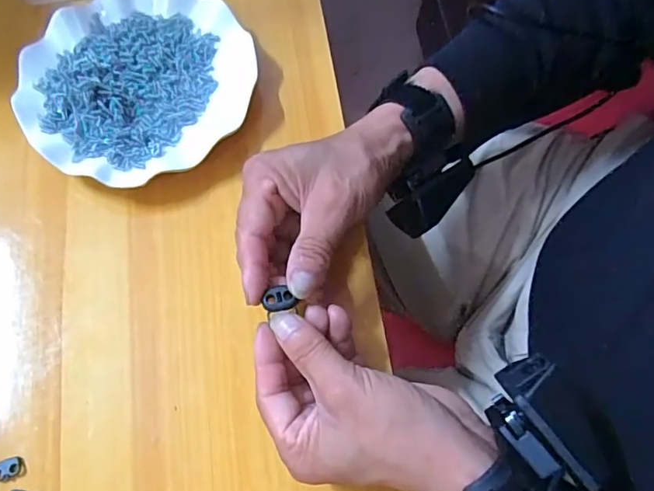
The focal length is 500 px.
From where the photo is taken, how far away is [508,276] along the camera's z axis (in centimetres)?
44.5

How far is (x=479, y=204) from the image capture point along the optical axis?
461 mm

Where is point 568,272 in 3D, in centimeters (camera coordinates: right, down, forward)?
(17.5, 2.2, 38.9)

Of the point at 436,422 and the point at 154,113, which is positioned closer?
the point at 436,422

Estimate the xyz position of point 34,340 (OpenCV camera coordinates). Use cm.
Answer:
(-20.4, 6.6, 32.8)

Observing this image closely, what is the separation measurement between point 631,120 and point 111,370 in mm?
460

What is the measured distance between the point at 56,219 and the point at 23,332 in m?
0.09

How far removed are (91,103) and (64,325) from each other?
16.8 cm

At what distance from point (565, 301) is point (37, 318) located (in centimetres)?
37.8

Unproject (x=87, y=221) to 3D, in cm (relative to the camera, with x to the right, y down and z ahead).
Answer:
(-18.0, -1.8, 36.5)

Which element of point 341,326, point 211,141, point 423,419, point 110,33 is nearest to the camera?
point 423,419

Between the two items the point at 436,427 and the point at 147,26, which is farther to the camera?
the point at 147,26

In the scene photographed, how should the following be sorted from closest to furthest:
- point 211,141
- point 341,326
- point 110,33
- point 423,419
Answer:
1. point 423,419
2. point 341,326
3. point 211,141
4. point 110,33

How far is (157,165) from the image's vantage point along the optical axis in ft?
1.19

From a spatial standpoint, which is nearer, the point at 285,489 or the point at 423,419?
the point at 423,419

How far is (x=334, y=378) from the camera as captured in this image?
0.823ft

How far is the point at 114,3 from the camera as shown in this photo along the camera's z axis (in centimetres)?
42.9

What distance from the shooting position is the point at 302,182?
301mm

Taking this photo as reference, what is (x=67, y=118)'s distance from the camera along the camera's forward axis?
37.6cm

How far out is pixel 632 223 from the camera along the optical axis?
1.251ft

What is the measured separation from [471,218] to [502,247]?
36mm

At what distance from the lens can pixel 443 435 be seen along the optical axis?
0.24m

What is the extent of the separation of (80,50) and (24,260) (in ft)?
0.58
